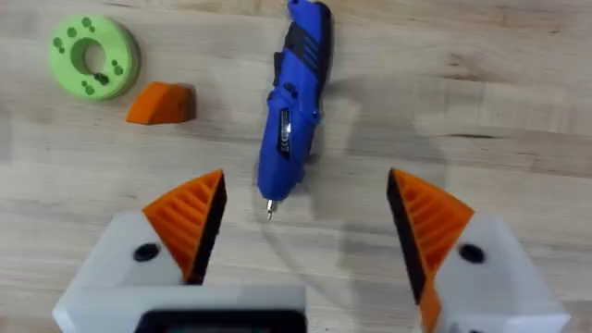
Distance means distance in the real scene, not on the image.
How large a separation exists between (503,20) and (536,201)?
197 mm

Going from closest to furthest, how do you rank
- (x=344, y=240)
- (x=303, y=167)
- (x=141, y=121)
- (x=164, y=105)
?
(x=141, y=121)
(x=164, y=105)
(x=303, y=167)
(x=344, y=240)

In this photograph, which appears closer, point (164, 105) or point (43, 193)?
point (164, 105)

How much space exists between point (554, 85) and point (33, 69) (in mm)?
565

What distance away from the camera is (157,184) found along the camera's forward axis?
39.0 cm

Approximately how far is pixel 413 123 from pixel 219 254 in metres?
0.267

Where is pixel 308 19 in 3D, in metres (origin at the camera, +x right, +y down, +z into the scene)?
(0.008, -0.135, 0.323)

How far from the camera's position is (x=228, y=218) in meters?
0.391

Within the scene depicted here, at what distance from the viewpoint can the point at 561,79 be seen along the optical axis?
354 millimetres

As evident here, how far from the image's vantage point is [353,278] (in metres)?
0.395

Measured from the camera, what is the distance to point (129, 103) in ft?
1.240

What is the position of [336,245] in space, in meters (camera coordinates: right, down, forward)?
(0.042, 0.097, 0.390)

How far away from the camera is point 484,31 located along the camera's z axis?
13.81 inches

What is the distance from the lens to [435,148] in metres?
0.370

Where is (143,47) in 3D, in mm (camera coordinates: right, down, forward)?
(-170, -124, 369)

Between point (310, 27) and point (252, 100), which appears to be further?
point (252, 100)

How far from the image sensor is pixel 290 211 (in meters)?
0.387

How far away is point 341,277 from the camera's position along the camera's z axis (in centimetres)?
39.5

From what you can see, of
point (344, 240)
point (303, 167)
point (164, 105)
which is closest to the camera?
point (164, 105)

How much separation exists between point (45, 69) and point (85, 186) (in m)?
0.137

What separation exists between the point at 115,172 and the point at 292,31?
0.839 ft

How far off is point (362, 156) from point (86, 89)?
304 mm

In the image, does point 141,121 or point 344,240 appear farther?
point 344,240
